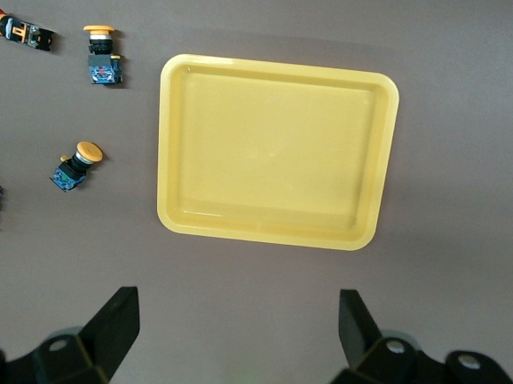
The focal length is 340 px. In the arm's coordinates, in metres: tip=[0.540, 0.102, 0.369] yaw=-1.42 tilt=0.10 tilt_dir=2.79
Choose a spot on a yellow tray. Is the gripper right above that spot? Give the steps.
Yellow tray: pixel (274, 149)
Going straight down, the gripper lands at: (267, 163)
Offset right in the picture: about 0.012 m
Offset up in the picture: about 0.023 m
Picture right, in the arm's axes = (cos(yaw), sin(yaw)) = (cos(-1.42), sin(-1.42)) = (0.150, -0.989)
Picture up, in the arm's axes = (-sin(yaw), cos(yaw)) = (0.989, 0.150)
Move = offset right * picture right + offset up * picture up = 0.012 * (0.150, -0.989) + 0.023 * (0.989, 0.150) = (0.025, -0.008) m
Target = tip + move = (0.540, 0.102) + (0.025, -0.008) = (0.565, 0.094) m
Length of the move = sqrt(0.025^2 + (-0.008)^2) = 0.026 m
Lined up (within 0.02 m)? 0.026 >= 0.02, so no
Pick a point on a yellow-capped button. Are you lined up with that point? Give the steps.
Yellow-capped button: pixel (87, 149)
Going straight down, the gripper lands at: (267, 163)
Offset right in the picture: about -0.267 m
Offset up in the picture: about 0.026 m
Picture right, in the arm's axes = (cos(yaw), sin(yaw)) = (cos(-1.42), sin(-1.42)) = (0.150, -0.989)
Picture up, in the arm's axes = (-sin(yaw), cos(yaw)) = (0.989, 0.150)
Move = offset right * picture right + offset up * picture up = -0.267 * (0.150, -0.989) + 0.026 * (0.989, 0.150) = (-0.014, 0.268) m
Target = tip + move = (0.540, 0.102) + (-0.014, 0.268) = (0.526, 0.370) m
Length of the move = sqrt((-0.014)^2 + 0.268^2) = 0.268 m
Lined up (within 0.02 m)? 0.268 >= 0.02, so no
